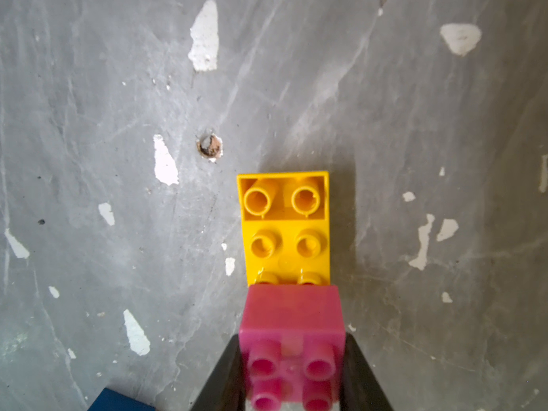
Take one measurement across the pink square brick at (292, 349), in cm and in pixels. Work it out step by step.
Real size ≈ 3.1 cm
Opposite edges: (240, 349), (343, 349)
Size in the image = 343 - 240 = 103 px
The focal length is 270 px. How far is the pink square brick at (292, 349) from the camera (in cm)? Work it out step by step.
Depth = focal length × real size / size in the image = 270 × 3.1 / 103 = 8.1 cm
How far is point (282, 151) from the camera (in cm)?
10.8
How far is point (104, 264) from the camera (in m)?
0.132
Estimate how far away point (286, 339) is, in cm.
8.0
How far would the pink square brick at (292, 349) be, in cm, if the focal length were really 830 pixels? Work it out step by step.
Depth = focal length × real size / size in the image = 830 × 3.1 / 103 = 25.0 cm
